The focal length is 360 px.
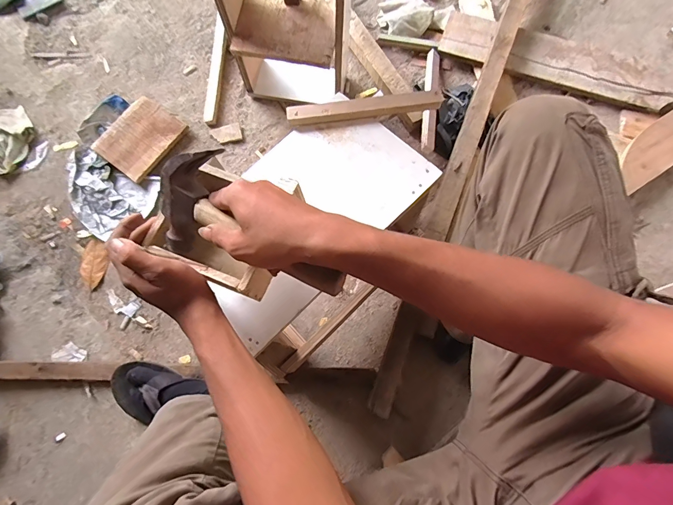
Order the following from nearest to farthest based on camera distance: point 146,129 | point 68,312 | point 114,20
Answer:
point 68,312 < point 146,129 < point 114,20

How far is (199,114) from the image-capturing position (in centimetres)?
88.9

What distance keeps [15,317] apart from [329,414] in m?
0.681

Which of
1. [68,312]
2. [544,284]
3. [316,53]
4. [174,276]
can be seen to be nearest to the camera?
[544,284]

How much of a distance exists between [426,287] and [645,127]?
872 mm

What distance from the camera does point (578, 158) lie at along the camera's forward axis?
0.373 meters

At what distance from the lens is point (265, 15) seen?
70.8cm

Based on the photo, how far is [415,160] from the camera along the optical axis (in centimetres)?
55.8

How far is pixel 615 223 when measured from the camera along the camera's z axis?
1.194ft

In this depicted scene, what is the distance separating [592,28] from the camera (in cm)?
88.6

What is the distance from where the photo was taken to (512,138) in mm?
405

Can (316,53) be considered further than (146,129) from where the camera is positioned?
No

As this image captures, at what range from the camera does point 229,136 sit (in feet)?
2.857

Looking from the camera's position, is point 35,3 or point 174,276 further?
point 35,3

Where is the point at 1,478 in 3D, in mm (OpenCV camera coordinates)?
(-628, 424, 678)

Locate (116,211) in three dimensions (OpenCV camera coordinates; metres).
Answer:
(-0.507, -0.094, 0.830)

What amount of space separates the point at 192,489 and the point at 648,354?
38.7 cm

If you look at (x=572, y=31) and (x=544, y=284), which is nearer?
(x=544, y=284)

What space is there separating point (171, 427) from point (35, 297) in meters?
0.519

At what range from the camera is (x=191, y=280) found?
37.8 centimetres

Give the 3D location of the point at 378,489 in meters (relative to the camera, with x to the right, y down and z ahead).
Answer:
(0.045, 0.253, 0.386)

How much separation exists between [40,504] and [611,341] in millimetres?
942

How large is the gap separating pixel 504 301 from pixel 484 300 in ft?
0.048
